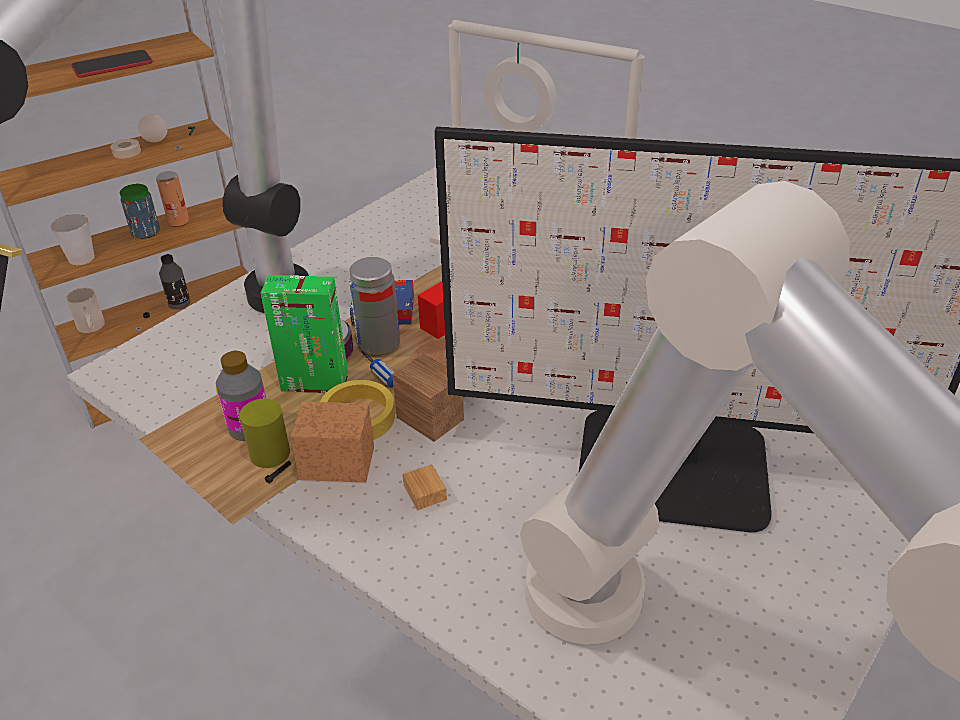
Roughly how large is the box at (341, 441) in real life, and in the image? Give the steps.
Actual size ≈ 9.7 cm
Endpoints: (291, 440), (373, 443)
Size in pixels = √((373 − 291)² + (443 − 440)²) = 82 px
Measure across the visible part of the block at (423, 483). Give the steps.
Actual size ≈ 4.5 cm
Endpoints: (418, 469), (431, 504)
Size in pixels = √((431 − 418)² + (504 − 469)²) = 37 px
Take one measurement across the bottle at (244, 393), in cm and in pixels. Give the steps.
Actual size ≈ 5.2 cm
Endpoints: (220, 400), (263, 389)
Size in pixels = √((263 − 220)² + (400 − 389)²) = 44 px
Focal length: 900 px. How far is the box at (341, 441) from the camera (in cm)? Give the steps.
Distance = focal length × actual size / size in pixels = 900 × 9.7 / 82 = 106.5 cm
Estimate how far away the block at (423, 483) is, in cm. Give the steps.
Distance = focal length × actual size / size in pixels = 900 × 4.5 / 37 = 109.5 cm
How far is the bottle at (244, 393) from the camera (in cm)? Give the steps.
Distance = focal length × actual size / size in pixels = 900 × 5.2 / 44 = 106.4 cm
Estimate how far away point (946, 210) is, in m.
0.808
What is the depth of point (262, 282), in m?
1.324
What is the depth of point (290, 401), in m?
1.183
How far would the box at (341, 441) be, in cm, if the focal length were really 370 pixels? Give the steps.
Distance = focal length × actual size / size in pixels = 370 × 9.7 / 82 = 43.8 cm
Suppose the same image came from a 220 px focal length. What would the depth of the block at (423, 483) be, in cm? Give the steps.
Distance = focal length × actual size / size in pixels = 220 × 4.5 / 37 = 26.8 cm
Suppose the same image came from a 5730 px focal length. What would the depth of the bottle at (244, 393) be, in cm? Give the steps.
Distance = focal length × actual size / size in pixels = 5730 × 5.2 / 44 = 677.2 cm
